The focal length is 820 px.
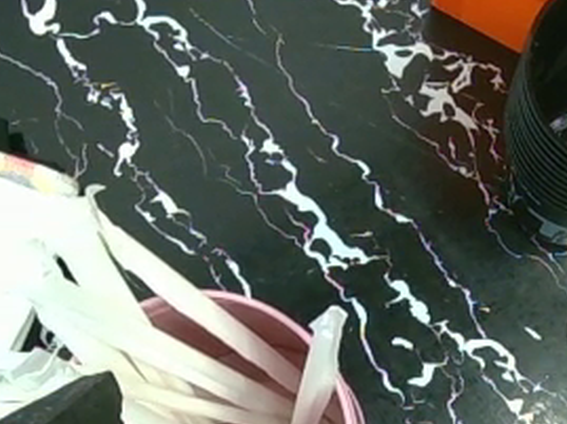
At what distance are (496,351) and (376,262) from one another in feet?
0.263

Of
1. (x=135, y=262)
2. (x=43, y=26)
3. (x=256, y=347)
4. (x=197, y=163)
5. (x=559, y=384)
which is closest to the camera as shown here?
(x=135, y=262)

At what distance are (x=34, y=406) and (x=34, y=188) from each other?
346mm

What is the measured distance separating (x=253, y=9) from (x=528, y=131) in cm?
22.9

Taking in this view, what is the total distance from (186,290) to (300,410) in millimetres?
64

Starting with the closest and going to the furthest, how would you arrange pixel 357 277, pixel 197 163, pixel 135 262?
pixel 135 262 → pixel 357 277 → pixel 197 163

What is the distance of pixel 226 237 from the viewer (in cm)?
46.0

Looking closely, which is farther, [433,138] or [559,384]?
[433,138]

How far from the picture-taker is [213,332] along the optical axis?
28.9cm

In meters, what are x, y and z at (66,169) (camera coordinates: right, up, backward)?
(-0.121, 0.022, -0.484)

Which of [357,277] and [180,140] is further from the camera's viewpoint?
[180,140]

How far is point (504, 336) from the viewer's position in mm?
424

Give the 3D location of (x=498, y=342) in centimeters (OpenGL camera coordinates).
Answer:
(11.4, -6.9, -42.4)

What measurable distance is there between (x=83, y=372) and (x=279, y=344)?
8.2cm

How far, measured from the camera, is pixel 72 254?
0.246 metres

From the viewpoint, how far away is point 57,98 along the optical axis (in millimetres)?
497

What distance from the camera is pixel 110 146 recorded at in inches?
19.06

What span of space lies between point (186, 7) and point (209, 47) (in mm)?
30

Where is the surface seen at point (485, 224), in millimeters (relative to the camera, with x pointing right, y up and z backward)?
(111, -7, -444)

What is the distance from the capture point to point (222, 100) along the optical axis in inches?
19.06

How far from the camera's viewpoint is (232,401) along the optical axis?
12.82 inches

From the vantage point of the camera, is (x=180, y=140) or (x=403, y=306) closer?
(x=403, y=306)

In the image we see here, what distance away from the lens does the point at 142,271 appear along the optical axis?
255 millimetres
